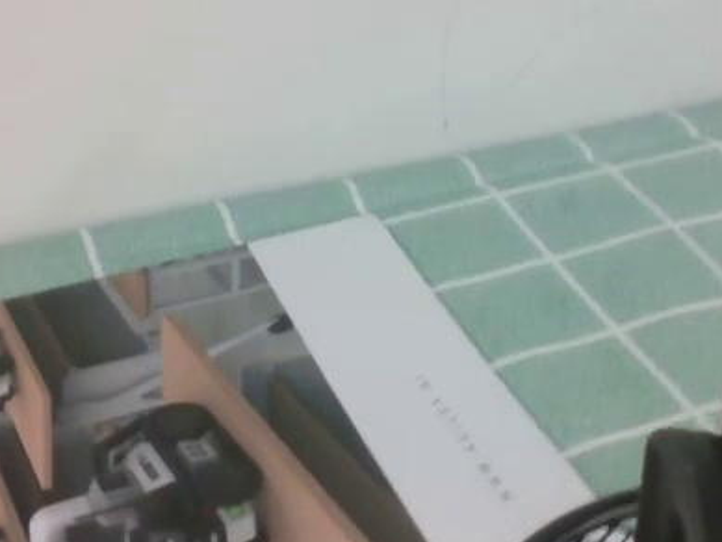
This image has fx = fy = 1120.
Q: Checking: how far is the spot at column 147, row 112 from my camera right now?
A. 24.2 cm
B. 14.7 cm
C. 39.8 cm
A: C
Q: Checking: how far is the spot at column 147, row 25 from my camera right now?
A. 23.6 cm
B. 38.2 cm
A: B
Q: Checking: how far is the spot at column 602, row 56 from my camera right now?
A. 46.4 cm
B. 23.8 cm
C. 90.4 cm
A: A
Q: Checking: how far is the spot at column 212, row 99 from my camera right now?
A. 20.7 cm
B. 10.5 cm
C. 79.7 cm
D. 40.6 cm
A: D
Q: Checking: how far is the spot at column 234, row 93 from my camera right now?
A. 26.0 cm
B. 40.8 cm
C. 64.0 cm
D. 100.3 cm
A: B
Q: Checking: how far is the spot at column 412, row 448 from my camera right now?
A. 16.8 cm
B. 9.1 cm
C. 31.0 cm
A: C
